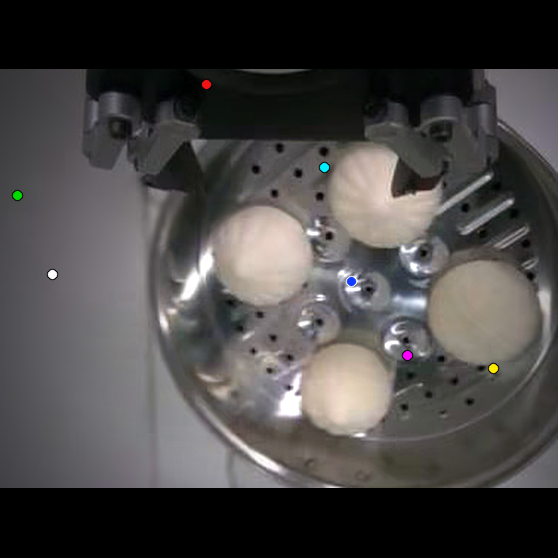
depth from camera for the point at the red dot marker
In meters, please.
0.142

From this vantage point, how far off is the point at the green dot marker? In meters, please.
0.617

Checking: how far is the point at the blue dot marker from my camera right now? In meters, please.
0.376

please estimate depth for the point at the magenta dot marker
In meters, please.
0.382

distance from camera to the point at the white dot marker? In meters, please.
0.646

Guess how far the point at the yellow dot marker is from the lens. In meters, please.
0.363

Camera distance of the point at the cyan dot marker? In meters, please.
0.353

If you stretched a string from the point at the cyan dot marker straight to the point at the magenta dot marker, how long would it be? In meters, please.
0.161

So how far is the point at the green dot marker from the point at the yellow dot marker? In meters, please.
0.572

